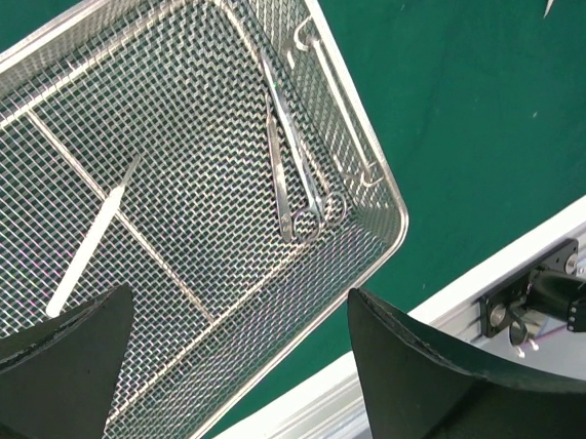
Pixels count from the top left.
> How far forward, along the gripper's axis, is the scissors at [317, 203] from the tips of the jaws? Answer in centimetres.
17.5 centimetres.
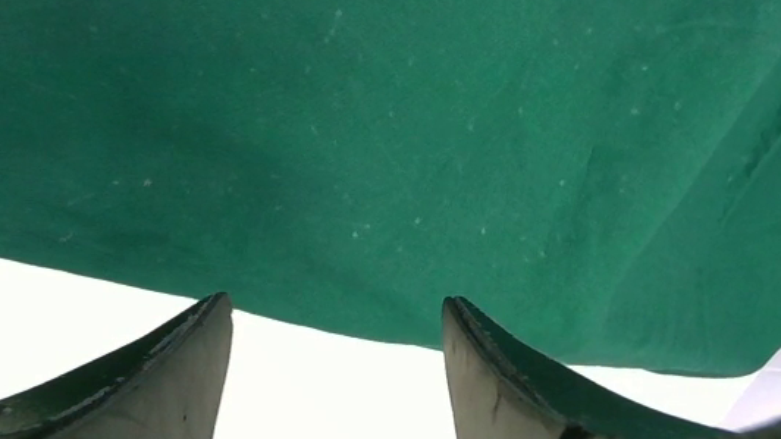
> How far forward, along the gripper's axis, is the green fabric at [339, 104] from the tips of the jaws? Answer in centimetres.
8.5 centimetres.
